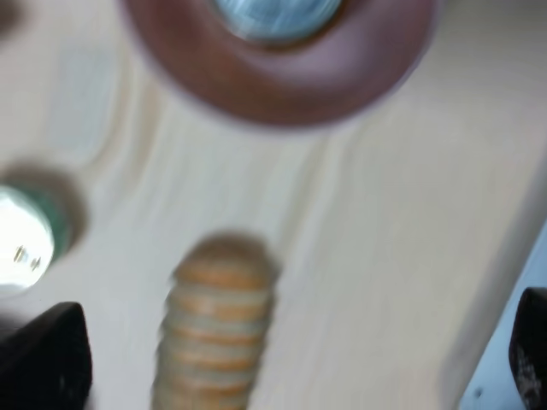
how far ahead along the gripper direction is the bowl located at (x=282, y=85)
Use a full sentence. The approach-axis offset between the TCP and the bowl located at (x=282, y=85) is 20.8 cm.
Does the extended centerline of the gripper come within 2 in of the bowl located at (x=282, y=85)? yep
